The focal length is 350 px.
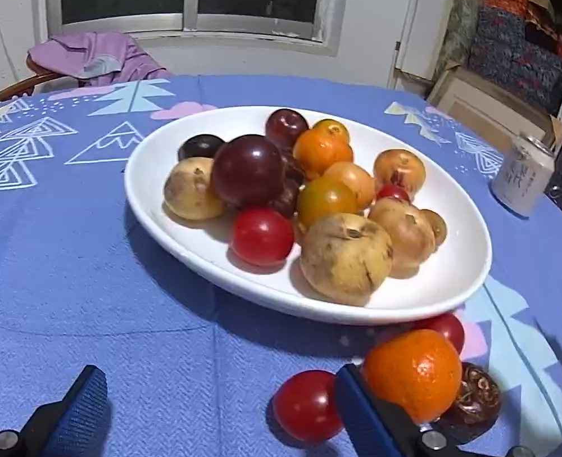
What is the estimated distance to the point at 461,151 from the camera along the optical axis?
1.522 ft

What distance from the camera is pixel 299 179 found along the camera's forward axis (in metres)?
0.239

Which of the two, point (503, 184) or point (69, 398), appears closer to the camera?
point (69, 398)

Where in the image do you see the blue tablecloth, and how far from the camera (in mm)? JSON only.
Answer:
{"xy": [56, 316], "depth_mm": 145}

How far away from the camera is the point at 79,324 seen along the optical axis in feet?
0.478

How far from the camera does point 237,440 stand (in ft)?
0.391

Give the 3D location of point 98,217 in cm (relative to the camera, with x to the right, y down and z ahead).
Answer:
(-12.3, -1.1, 21.2)

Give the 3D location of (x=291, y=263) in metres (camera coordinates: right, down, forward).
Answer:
(0.006, 0.020, 0.195)

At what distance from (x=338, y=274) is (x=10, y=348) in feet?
0.539

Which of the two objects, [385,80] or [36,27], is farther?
[385,80]

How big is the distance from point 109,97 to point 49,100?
9.8cm

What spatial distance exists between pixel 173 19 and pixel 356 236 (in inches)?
54.31

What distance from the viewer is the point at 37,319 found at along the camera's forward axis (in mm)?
141

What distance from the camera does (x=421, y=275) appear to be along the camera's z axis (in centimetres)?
20.9

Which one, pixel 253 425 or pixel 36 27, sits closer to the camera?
pixel 253 425

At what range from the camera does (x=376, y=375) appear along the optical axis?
0.408 ft

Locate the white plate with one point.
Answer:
(449, 288)

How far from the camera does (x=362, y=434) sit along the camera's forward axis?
8.6cm

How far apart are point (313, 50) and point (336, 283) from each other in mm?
1383
